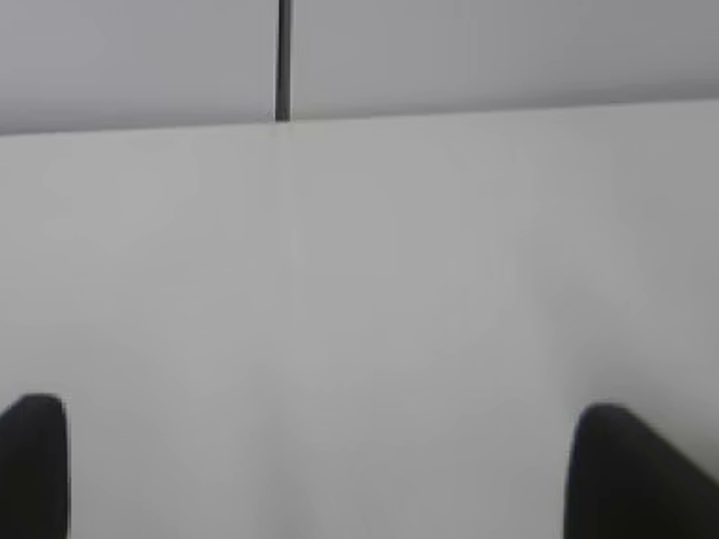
Roughly how far is the spot at (184, 388) from the spot at (416, 377) in the actual scene? [cm]
~9.4cm
What distance is the spot at (680, 92) from the camera at? [cm]
~61.8cm
If you measured from the camera, would the spot at (274, 4) or the spot at (248, 382) be closer?
The spot at (248, 382)
depth of the spot at (416, 377)
[cm]
~38.1cm
the depth at the spot at (184, 388)? [cm]
~36.6cm
